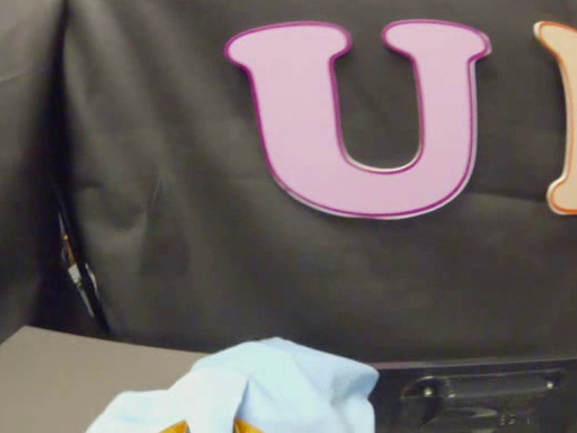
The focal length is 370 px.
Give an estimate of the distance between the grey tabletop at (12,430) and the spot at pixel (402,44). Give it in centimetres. 57.1 centimetres
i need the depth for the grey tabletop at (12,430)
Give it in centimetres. 19.1 centimetres
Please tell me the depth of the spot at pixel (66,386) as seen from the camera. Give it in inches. 10.2 inches
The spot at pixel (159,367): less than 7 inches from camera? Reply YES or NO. NO
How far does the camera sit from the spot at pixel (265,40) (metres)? 0.373 metres
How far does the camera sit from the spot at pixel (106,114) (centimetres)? 42.7 centimetres
